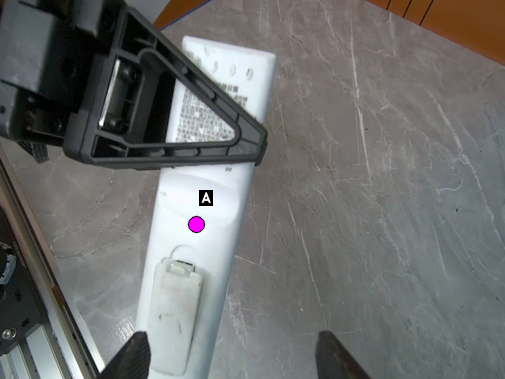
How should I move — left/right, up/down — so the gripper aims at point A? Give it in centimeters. left by 1.9 cm and up by 1.8 cm
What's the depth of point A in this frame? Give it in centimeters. approximately 13.1 cm
